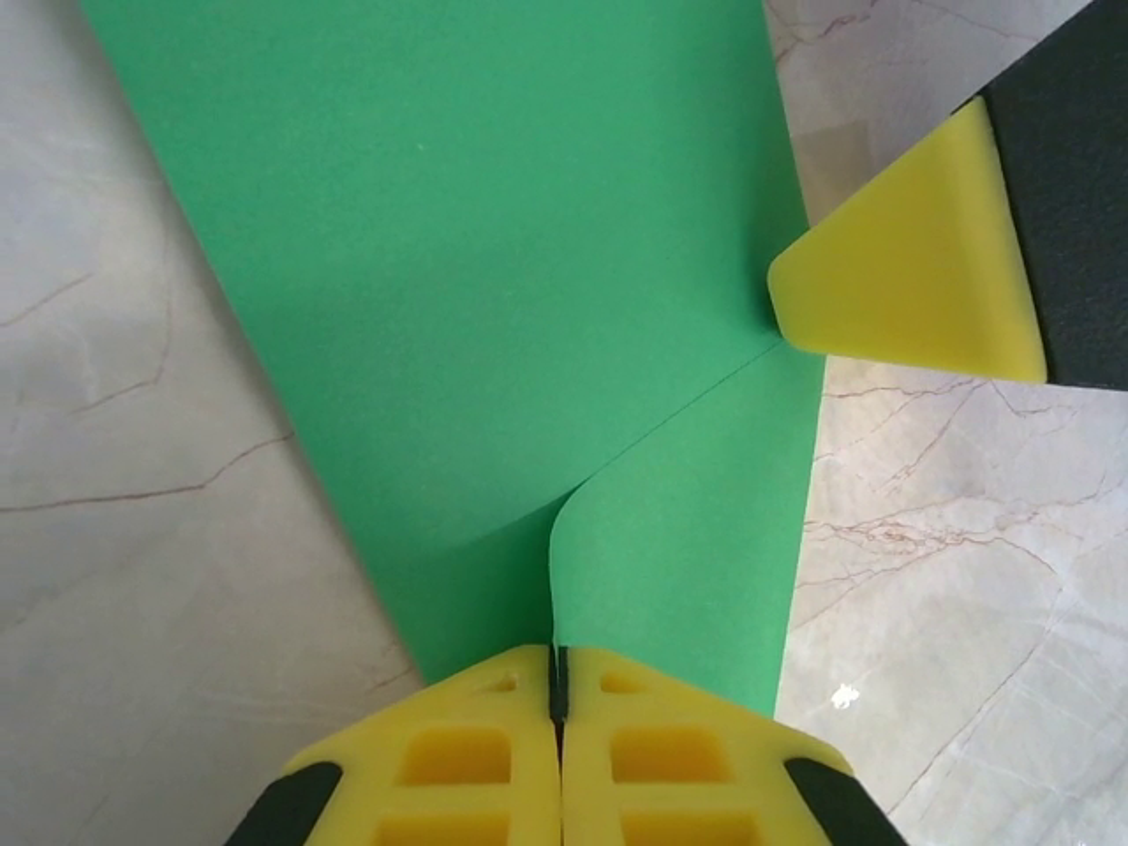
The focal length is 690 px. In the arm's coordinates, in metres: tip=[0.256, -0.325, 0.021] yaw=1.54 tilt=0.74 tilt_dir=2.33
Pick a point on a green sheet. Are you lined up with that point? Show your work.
Green sheet: pixel (490, 224)
Where the gripper would land if lowered vertically: (543, 678)
Gap right in the picture: about -0.009 m
Gap up in the picture: about 0.061 m
Picture right, in the arm's axes = (cos(yaw), sin(yaw)) = (cos(1.54), sin(1.54)) = (0.031, 1.000)
Picture up, in the arm's axes = (-sin(yaw), cos(yaw)) = (-1.000, 0.031)
Move = gap right * picture right + gap up * picture up = -0.009 * (0.031, 1.000) + 0.061 * (-1.000, 0.031) = (-0.061, -0.007) m
Goal = tip + move = (0.256, -0.325) + (-0.061, -0.007) = (0.195, -0.332) m
Distance to move = sqrt((-0.061)^2 + (-0.007)^2) = 0.061 m
Lined up (within 0.02 m)? 0.061 >= 0.02, so no
